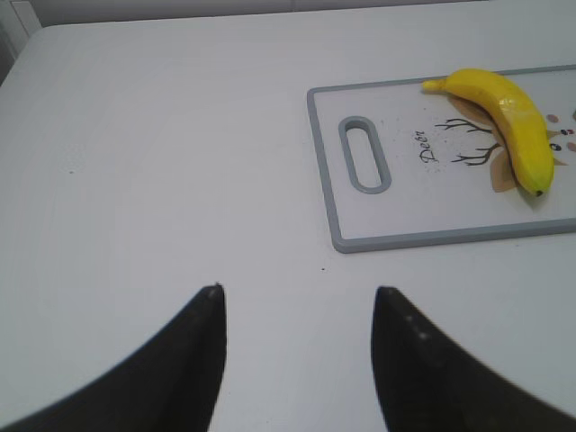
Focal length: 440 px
Operator: the banana less than 18 centimetres from the end effector fingertips
Reply YES or NO.
Robot: NO
Operator: how far from the cutting board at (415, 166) are the gripper tips right now
Round it. Spell it out.
Robot: thirty-six centimetres
